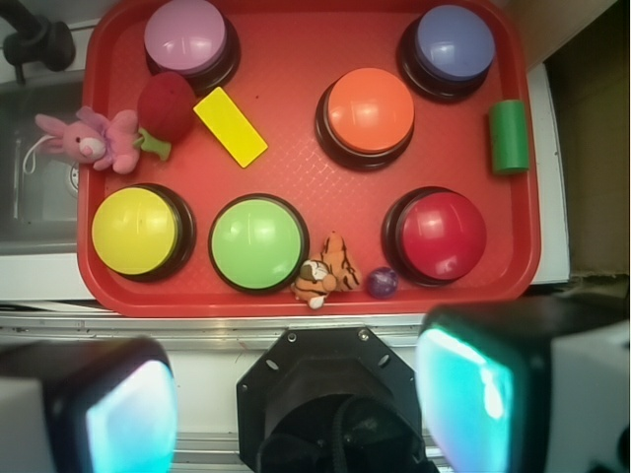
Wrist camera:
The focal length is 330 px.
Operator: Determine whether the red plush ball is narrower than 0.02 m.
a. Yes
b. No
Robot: b
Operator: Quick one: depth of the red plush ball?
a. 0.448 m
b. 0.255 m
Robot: b
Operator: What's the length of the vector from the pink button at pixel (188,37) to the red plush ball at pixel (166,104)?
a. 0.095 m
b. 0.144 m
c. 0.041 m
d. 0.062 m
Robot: d
